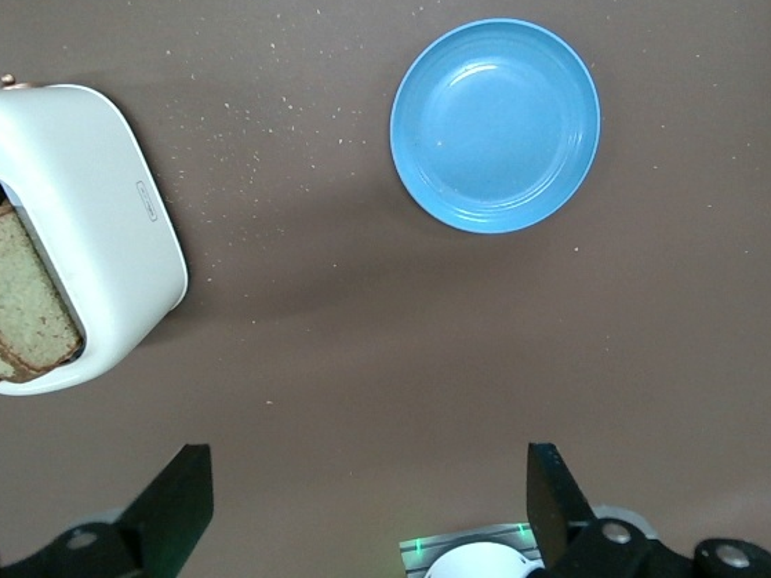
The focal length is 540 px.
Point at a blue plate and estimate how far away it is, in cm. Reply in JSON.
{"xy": [494, 123], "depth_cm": 51.4}
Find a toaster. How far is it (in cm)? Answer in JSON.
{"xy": [50, 149], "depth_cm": 37.2}
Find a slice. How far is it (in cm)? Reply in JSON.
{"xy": [17, 323], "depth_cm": 34.0}
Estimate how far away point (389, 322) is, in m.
0.583
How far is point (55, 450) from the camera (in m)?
0.609
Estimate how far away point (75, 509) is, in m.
0.637
